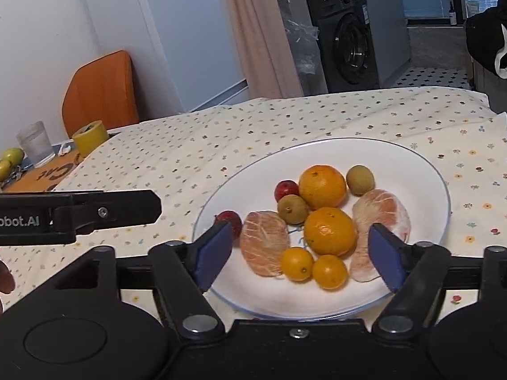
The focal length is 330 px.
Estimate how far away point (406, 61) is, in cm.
260.1
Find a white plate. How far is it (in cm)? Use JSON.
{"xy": [401, 172], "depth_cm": 28.7}
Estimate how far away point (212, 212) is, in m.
0.29
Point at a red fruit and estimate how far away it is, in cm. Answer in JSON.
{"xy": [288, 187], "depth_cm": 31.4}
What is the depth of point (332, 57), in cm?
177.8
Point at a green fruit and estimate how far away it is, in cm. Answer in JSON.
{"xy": [359, 178], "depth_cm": 29.7}
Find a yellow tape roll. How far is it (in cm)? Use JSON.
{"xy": [94, 134], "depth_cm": 61.2}
